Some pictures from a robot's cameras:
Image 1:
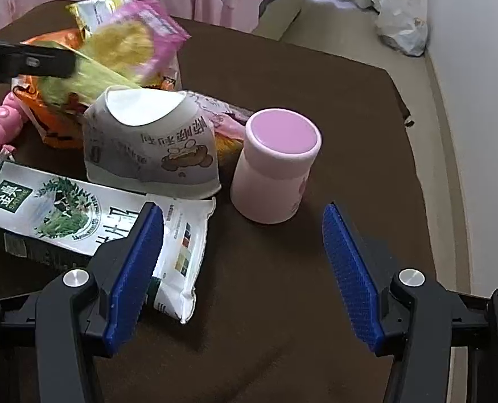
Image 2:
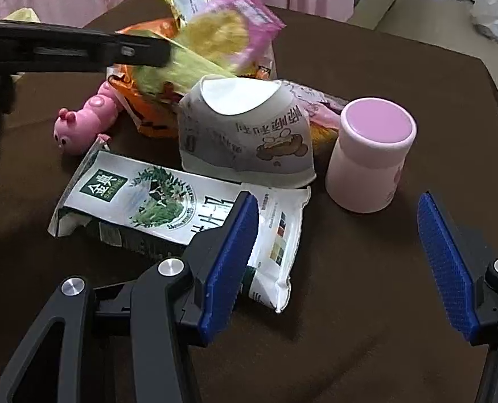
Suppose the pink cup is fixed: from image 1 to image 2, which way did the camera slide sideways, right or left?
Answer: Left
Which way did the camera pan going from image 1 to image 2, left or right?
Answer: Left
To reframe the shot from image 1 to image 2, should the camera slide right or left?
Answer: Left
